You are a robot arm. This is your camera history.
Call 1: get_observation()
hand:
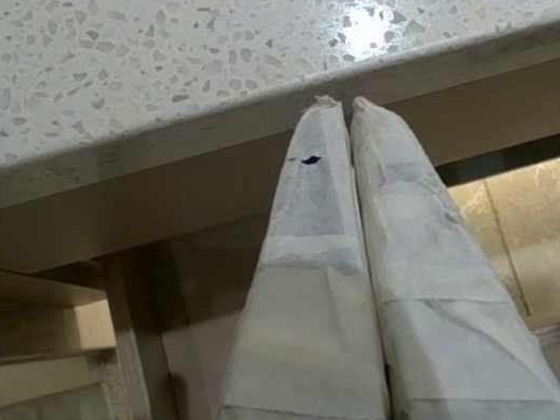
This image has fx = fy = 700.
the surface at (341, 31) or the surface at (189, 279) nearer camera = surface at (341, 31)
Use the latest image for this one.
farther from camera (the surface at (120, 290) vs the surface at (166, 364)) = surface at (166, 364)
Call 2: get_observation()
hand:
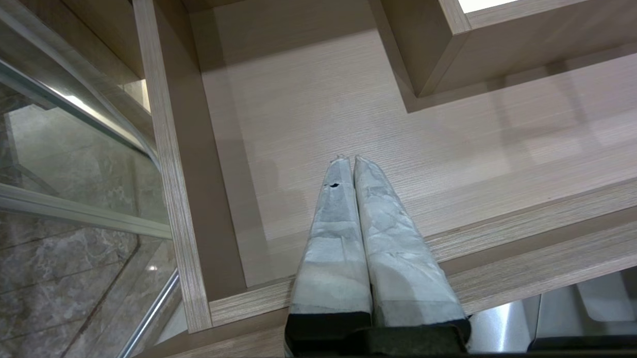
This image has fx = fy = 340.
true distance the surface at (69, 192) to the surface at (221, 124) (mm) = 168
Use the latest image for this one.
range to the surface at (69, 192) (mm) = 321
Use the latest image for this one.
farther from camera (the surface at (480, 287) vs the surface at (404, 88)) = surface at (404, 88)
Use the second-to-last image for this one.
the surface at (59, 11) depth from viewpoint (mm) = 199
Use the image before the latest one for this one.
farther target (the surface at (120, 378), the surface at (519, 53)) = surface at (120, 378)
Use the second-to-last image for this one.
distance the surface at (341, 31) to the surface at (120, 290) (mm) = 471
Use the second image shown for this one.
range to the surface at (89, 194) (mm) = 354
